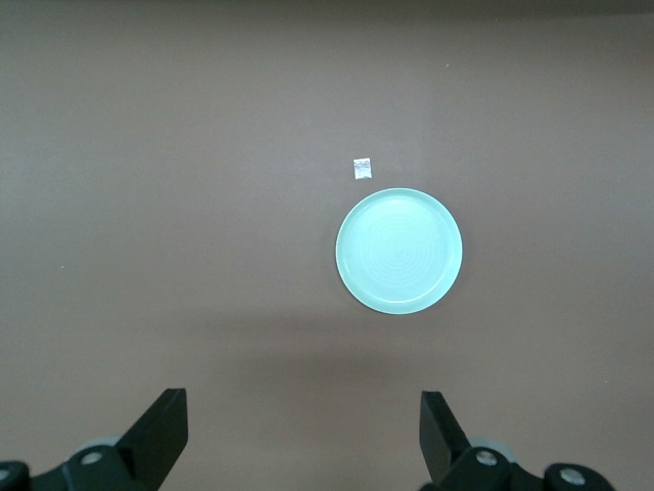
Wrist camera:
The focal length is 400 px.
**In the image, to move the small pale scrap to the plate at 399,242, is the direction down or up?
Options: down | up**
down

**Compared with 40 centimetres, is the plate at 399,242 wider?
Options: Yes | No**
No

